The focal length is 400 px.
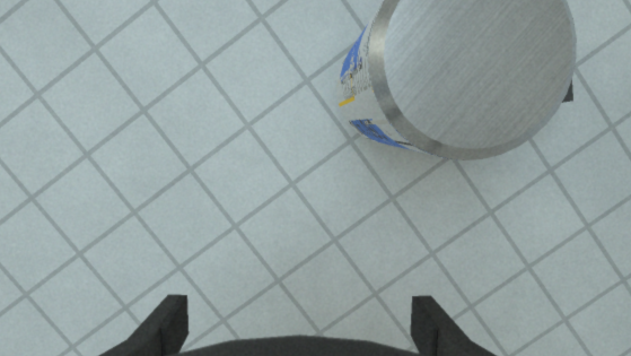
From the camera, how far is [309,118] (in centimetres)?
24.6

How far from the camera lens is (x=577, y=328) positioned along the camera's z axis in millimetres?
271

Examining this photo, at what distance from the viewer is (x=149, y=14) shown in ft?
0.769

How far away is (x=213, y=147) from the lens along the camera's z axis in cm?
24.6

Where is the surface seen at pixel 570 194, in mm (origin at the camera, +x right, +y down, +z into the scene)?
(161, 11, 258)

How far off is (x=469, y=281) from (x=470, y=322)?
28mm

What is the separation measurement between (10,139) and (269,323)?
0.644 feet

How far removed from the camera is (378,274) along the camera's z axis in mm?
261

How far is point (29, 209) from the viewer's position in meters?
0.247

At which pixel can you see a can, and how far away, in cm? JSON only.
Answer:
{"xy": [461, 64], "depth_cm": 12.5}

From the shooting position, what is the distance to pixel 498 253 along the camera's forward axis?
0.859 feet

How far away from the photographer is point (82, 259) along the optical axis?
0.252m

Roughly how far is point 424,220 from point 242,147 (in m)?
0.124

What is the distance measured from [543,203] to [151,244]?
24.9 centimetres

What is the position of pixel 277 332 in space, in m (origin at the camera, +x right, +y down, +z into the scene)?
(-0.025, 0.101, 0.263)
